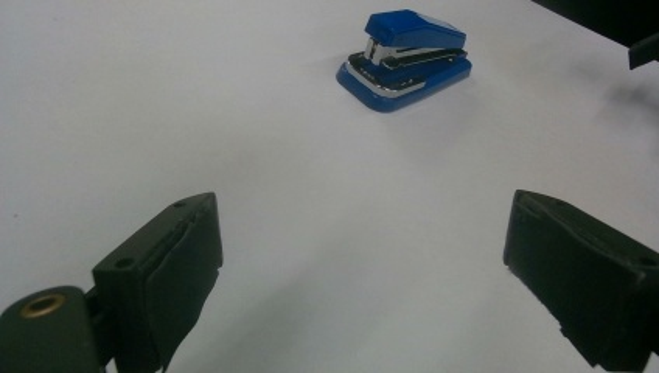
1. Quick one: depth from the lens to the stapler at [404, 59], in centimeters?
About 25.5 centimeters
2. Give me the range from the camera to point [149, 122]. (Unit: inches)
About 7.8 inches
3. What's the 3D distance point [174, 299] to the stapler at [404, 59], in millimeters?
About 238 millimeters
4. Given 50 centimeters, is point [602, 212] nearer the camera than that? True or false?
True
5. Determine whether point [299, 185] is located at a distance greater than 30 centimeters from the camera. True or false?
False
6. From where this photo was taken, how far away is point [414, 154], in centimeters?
About 22.8 centimeters
